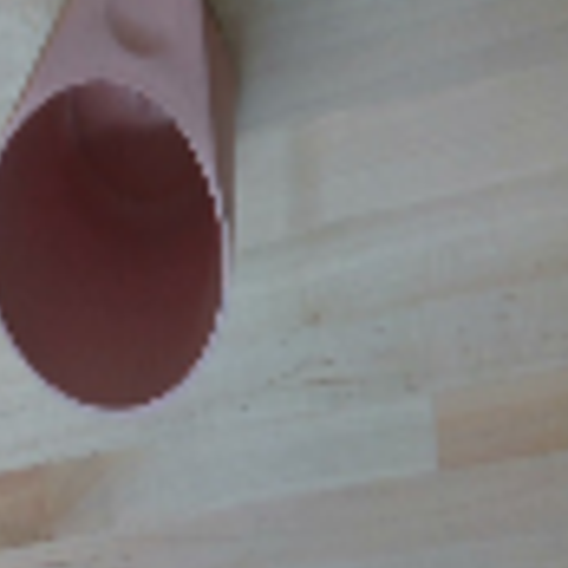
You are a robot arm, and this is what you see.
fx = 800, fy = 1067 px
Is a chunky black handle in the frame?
No

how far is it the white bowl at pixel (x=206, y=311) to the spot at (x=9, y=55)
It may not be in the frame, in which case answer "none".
none

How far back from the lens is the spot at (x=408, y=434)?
12.2 inches

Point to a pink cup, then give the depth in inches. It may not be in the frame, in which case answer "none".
(x=114, y=212), 10.8 inches

